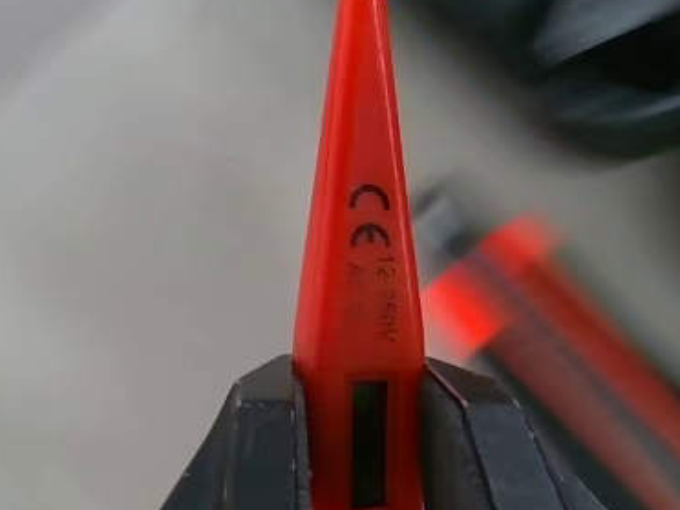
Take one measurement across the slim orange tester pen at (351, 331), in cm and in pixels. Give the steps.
Physical size ≈ 1.5 cm
Edges: (295, 331), (421, 331)
Apparent size = 421 - 295 = 126 px
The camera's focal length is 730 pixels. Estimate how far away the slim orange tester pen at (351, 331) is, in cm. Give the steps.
Distance = focal length * physical size / apparent size = 730 * 1.5 / 126 = 8.7 cm
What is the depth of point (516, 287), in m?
0.153
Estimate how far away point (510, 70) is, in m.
0.161
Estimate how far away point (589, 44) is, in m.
0.151
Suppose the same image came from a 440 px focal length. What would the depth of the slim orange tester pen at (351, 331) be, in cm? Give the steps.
Distance = focal length * physical size / apparent size = 440 * 1.5 / 126 = 5.2 cm
